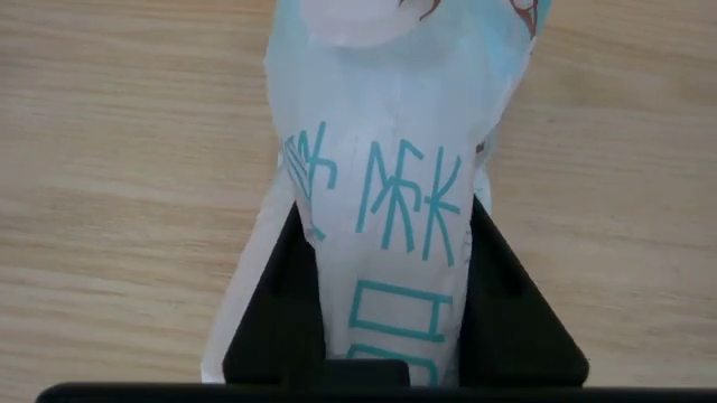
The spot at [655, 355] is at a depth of 12.9 cm.
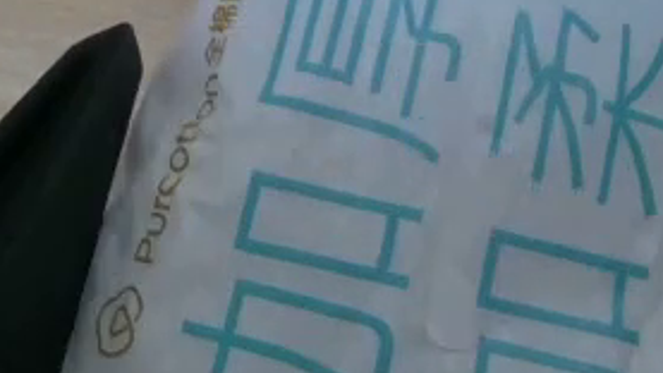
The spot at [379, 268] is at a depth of 9.4 cm.
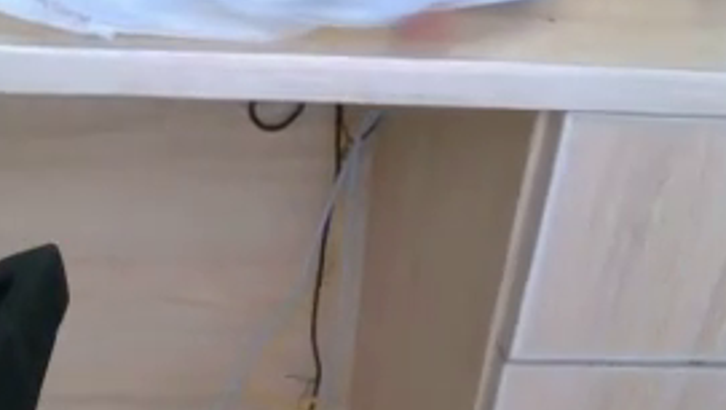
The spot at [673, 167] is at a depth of 38.2 cm.
